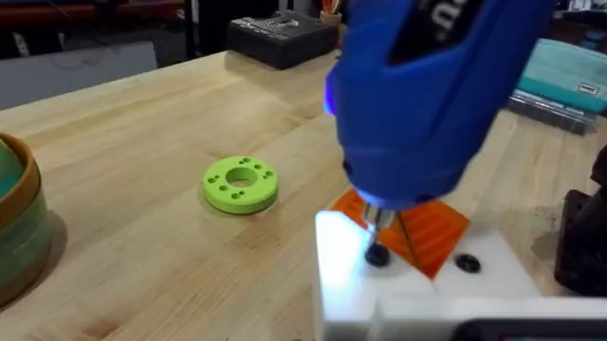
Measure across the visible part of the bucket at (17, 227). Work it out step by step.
True size ≈ 11.7 cm
Edge pixels: (27, 146), (27, 288)
Size in the image = 288 − 146 = 142 px
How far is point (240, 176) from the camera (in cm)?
42.9
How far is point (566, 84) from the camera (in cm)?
66.6
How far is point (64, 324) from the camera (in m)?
0.273
